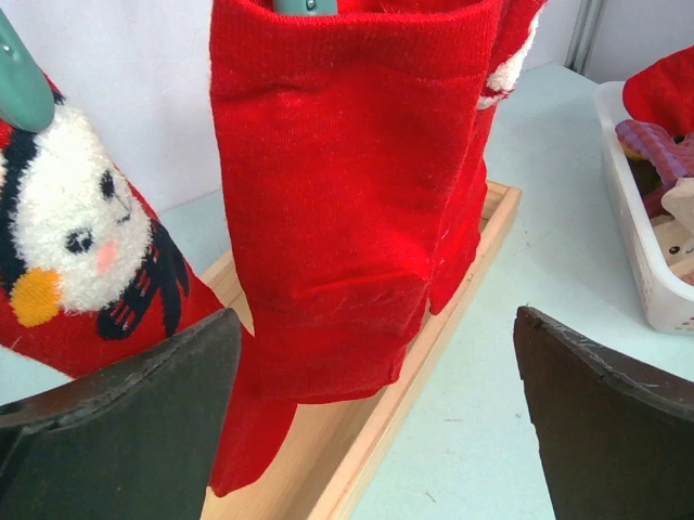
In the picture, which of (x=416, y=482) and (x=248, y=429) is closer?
(x=248, y=429)

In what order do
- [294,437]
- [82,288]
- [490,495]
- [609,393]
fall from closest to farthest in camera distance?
1. [609,393]
2. [82,288]
3. [490,495]
4. [294,437]

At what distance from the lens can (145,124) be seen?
1.761 feet

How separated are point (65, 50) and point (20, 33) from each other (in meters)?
0.034

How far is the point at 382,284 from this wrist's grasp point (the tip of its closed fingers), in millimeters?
19

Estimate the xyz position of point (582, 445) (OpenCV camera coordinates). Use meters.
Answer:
(0.050, 0.040, 0.095)

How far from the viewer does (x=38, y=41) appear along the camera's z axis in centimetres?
44.3

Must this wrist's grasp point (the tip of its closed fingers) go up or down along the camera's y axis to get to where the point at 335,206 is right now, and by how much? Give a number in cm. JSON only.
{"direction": "up", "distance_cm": 3.5}

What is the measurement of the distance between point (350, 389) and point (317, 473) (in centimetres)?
16.4

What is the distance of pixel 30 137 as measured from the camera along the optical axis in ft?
0.327

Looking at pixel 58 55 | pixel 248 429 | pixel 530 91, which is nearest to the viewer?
pixel 248 429

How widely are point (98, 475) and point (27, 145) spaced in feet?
0.218

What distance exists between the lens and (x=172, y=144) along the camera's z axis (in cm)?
56.7

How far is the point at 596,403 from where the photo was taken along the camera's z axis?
88 mm

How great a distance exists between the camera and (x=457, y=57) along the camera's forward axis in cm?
10.8

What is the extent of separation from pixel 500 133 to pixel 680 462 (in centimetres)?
67.9

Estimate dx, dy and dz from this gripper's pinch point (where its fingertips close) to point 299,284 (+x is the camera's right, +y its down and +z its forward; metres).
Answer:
(-0.025, -0.010, 0.008)

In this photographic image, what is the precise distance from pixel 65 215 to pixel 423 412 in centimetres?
36.1

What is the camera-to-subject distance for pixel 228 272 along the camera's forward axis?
48.6cm

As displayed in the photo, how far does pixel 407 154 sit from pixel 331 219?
0.030 metres

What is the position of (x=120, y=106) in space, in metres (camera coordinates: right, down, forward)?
(-0.239, -0.163, 0.512)

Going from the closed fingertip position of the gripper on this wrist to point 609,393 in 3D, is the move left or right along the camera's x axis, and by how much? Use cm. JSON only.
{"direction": "right", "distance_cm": 3.9}

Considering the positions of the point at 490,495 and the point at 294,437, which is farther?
the point at 294,437

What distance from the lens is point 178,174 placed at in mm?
597

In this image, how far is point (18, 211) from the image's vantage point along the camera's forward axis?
3.81 inches

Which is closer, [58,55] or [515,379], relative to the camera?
[515,379]

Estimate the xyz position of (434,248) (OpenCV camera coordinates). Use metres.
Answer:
(0.034, -0.004, 0.179)
